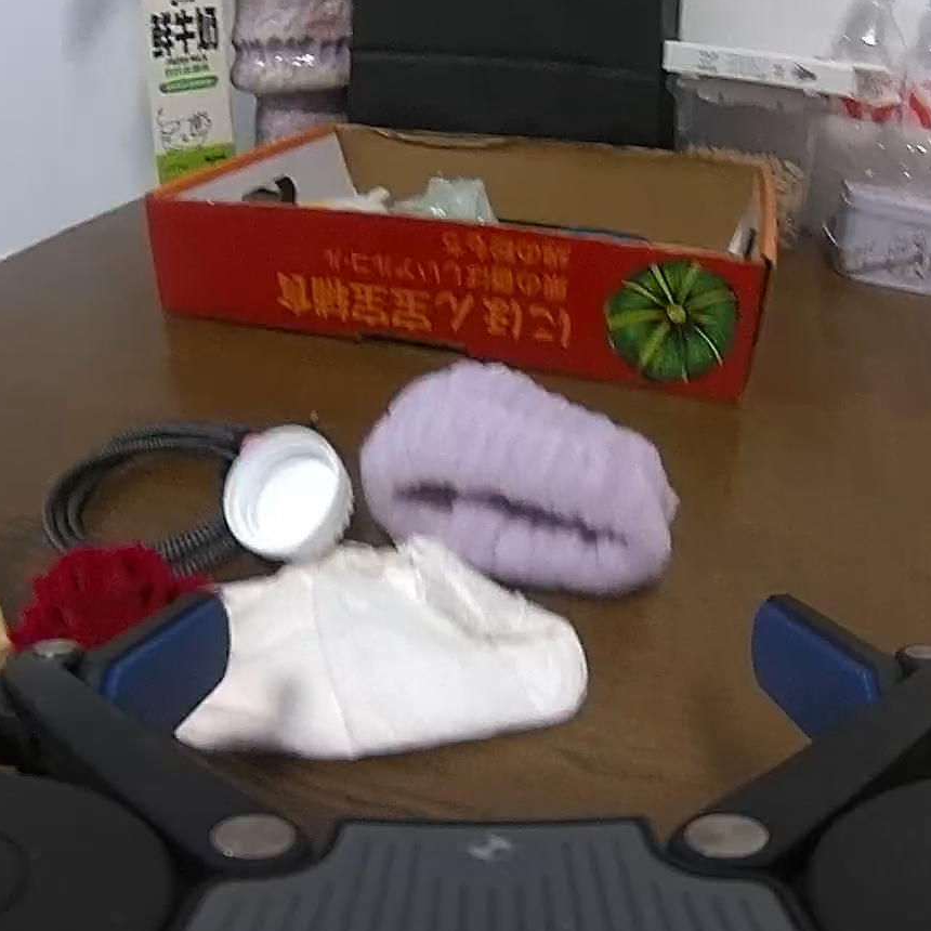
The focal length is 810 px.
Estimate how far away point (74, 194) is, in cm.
91.7
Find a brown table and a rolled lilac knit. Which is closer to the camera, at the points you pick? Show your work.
Brown table: pixel (926, 497), depth ~ 29.8 cm
Rolled lilac knit: pixel (520, 481), depth ~ 23.4 cm
Depths: 23.4 < 29.8
Closer to the camera: rolled lilac knit
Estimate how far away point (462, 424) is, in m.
0.243
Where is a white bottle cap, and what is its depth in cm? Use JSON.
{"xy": [287, 492], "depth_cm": 24.8}
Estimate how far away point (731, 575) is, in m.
0.259
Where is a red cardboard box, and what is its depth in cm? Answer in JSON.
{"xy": [449, 302], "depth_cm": 37.9}
